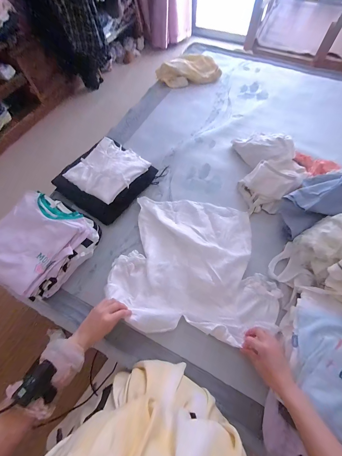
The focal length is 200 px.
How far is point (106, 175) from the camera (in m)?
0.778
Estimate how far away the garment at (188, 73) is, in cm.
117.3
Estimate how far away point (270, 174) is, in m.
0.744
